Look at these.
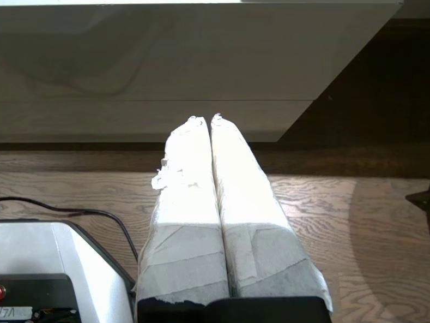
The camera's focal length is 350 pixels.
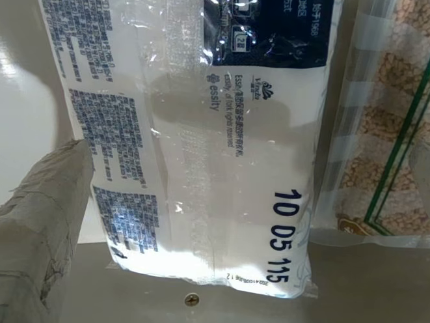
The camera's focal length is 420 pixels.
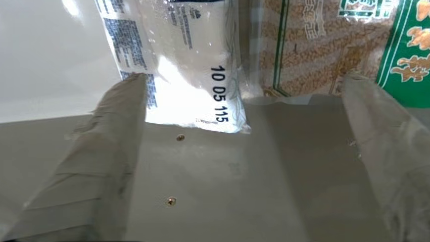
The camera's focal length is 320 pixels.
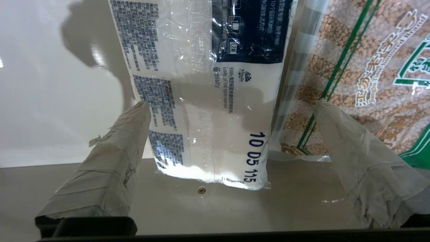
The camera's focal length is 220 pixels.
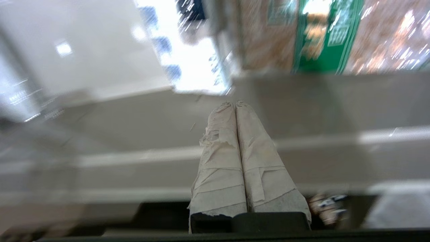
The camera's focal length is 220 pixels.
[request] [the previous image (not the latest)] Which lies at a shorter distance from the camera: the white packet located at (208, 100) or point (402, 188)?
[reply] point (402, 188)
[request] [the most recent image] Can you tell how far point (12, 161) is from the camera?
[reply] 41.4 centimeters
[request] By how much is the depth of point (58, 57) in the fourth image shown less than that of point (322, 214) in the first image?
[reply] 70.5 centimeters
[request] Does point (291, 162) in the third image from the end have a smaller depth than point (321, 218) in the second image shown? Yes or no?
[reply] no
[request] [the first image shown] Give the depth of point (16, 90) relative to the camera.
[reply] 53.1 centimeters
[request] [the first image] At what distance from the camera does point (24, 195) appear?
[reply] 84.2 centimeters
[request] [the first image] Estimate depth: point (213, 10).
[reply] 35.3 centimeters
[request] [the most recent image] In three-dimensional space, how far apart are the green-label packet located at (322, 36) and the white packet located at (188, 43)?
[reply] 16.8 centimeters
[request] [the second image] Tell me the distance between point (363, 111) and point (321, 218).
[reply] 6.6 centimeters
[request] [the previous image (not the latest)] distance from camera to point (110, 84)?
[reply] 16.0 centimeters
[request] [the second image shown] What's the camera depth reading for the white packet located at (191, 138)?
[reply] 14.5 centimeters
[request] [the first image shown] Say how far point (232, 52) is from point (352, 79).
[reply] 61.1 centimeters
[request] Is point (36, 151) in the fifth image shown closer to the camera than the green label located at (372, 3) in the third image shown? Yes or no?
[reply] no
